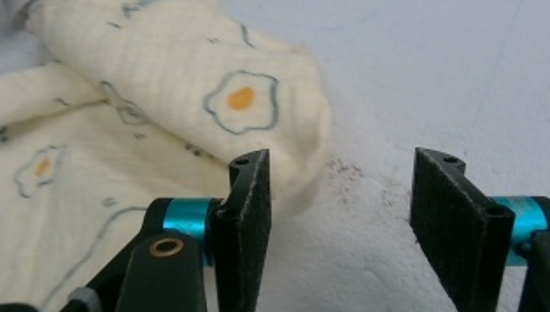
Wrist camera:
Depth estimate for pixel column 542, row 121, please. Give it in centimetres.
Depth: 15 cm.

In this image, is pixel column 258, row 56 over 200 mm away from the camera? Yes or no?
no

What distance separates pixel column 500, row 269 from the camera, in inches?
Its depth is about 3 in.

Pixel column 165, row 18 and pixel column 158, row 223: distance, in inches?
I get 5 in.

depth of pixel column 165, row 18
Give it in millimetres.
It's roughly 170 mm from the lens.

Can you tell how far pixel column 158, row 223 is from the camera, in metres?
Close to 0.08 m.

